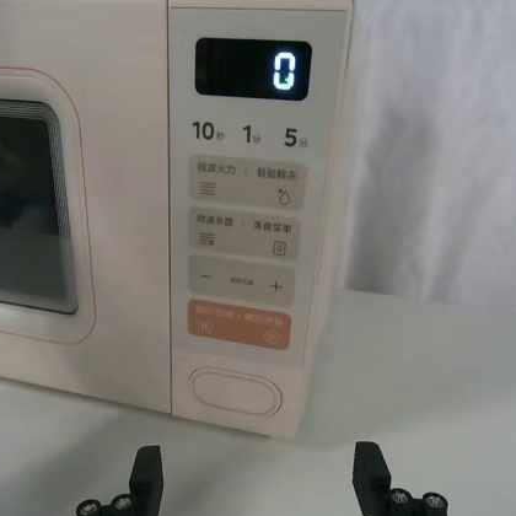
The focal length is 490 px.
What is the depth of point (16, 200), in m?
0.279
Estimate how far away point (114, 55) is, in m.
0.226
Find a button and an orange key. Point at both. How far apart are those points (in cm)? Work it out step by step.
Button: pixel (236, 393), depth ≈ 29.1 cm
Orange key: pixel (241, 324), depth ≈ 27.0 cm
Gap across the image ≈ 4.3 cm
Depth gap = 29.1 − 27.0 = 2.1 cm
Straight-line distance = √(gap across the image² + depth gap²) = √(4.3² + 2.1²) = 4.8 cm
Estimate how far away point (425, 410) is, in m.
0.351
